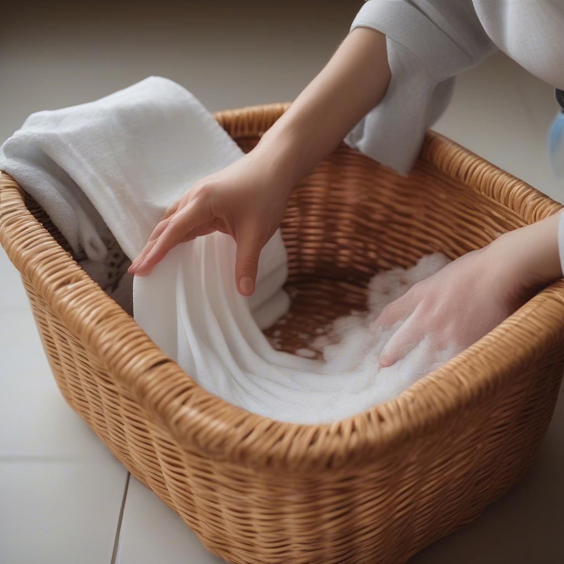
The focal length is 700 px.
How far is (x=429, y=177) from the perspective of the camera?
85 cm

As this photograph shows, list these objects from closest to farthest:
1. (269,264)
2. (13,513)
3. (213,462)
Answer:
1. (213,462)
2. (13,513)
3. (269,264)

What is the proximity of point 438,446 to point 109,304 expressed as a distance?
0.29 meters

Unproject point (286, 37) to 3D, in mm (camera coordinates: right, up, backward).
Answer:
(9, 563, -1612)

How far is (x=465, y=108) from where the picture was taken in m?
1.41

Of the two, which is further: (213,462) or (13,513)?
(13,513)

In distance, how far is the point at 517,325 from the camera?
55 centimetres

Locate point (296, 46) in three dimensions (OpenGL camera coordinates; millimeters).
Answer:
(33, 529, -1577)

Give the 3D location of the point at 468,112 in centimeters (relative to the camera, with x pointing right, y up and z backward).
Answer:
(37, 34, -140)

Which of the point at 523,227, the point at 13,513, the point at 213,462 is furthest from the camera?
the point at 13,513

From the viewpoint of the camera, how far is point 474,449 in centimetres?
60

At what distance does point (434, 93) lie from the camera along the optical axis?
841mm

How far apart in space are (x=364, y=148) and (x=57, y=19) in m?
1.11

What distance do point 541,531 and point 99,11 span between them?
1.49 meters

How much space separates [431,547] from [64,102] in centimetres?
109

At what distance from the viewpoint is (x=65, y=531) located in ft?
2.38

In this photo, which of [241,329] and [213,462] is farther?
[241,329]

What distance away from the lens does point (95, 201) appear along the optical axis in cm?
73

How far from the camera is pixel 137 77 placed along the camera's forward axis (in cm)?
147

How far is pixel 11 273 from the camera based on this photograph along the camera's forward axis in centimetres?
106

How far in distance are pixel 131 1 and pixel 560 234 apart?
4.73ft

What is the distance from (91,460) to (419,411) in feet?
1.48

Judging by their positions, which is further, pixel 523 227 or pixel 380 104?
pixel 380 104
